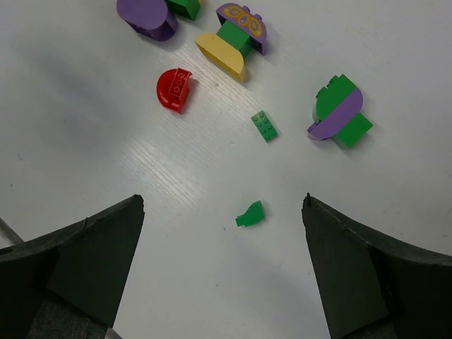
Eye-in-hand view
Input: The purple lego seen at [150, 17] — how far ahead of the fingertips along the approach axis? No need to be exact.
Output: 24 cm.
Input: lateral delta fingertips to the purple lego seen at [150, 17]
No need to be exact.
Output: 9 cm to the left.
